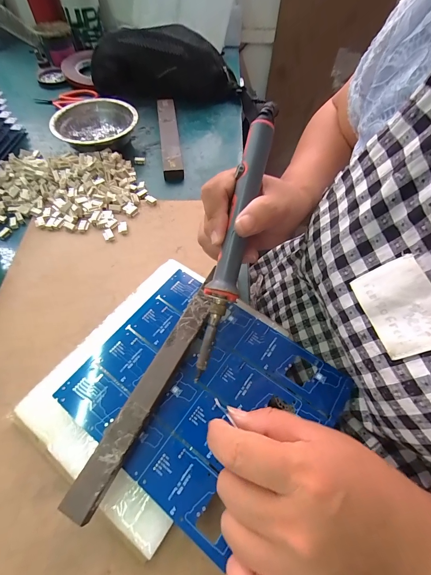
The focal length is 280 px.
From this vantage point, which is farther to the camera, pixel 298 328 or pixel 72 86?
pixel 72 86

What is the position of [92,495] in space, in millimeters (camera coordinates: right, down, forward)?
(-80, 135, 173)

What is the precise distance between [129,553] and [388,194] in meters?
0.30

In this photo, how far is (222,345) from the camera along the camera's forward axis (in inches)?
9.86

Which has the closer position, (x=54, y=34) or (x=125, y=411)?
(x=125, y=411)

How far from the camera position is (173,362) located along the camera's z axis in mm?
225

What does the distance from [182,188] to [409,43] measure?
0.927 ft

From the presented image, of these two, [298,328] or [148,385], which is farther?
[298,328]

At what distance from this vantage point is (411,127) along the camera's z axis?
0.604 feet

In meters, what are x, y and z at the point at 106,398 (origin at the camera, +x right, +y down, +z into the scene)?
(-0.090, 0.092, 0.221)

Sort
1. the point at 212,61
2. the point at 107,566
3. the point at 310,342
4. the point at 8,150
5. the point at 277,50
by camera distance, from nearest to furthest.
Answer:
the point at 107,566
the point at 310,342
the point at 8,150
the point at 212,61
the point at 277,50

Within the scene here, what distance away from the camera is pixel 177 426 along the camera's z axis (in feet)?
0.70

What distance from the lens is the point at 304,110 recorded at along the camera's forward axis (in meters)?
0.79

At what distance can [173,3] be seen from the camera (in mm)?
588

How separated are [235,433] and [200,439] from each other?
0.07 metres

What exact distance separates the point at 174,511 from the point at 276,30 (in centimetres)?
89.6

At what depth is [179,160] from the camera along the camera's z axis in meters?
0.42

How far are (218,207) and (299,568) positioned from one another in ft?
0.68

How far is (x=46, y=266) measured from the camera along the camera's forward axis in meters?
0.31

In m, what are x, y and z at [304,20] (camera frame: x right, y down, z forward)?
(0.188, -0.569, 0.607)

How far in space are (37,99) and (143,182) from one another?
309 millimetres

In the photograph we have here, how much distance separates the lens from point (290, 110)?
2.538 ft

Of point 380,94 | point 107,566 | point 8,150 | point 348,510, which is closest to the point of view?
point 348,510
